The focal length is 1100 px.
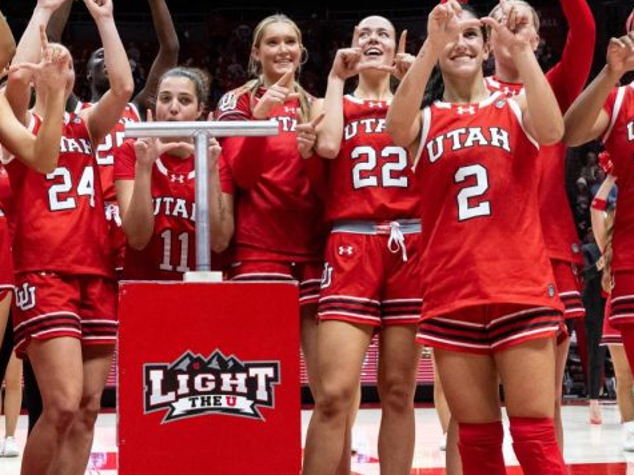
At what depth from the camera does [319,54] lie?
22658 millimetres

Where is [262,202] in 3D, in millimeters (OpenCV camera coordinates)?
(-226, -143, 4502)

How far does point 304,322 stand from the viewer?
4609 millimetres

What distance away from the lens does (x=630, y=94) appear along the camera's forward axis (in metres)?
4.16

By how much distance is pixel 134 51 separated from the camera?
22508mm

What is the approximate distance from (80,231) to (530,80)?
1.88 metres

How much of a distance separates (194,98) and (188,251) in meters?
0.66

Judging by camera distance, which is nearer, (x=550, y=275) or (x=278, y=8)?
(x=550, y=275)

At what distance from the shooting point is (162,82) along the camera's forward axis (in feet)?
14.8

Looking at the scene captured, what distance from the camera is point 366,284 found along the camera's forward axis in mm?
4213

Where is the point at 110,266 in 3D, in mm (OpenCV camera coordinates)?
(-859, 119, 4518)

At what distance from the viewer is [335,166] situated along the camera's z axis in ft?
14.3

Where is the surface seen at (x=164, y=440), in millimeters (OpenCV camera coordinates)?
(-472, 631, 3362)

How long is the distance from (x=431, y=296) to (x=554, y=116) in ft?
2.32

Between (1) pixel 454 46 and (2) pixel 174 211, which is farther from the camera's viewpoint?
(2) pixel 174 211

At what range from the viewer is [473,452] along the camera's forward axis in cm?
354

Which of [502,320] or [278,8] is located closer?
[502,320]

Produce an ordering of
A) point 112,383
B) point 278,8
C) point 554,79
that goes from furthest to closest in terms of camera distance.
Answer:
point 278,8
point 112,383
point 554,79

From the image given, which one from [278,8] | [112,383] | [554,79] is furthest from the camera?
[278,8]

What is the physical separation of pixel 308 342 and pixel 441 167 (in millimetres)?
1228

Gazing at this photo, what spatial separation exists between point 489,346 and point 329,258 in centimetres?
94

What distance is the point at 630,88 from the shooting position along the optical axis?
4.18 metres

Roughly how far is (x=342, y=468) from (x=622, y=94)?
1878 millimetres
